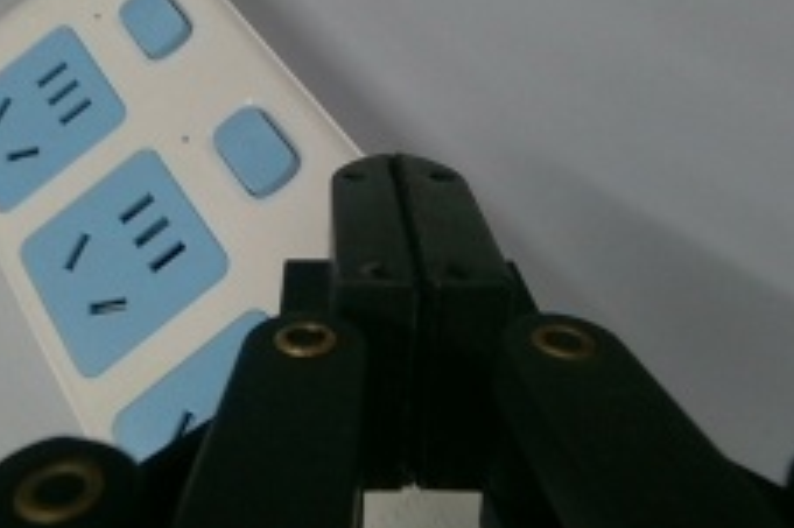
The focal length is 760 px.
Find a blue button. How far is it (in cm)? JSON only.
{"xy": [257, 152], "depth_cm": 14.5}
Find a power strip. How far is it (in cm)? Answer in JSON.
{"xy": [148, 152], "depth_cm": 15.3}
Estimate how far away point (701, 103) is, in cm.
15.6
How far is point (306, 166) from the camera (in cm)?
14.2
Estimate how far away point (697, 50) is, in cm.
16.1
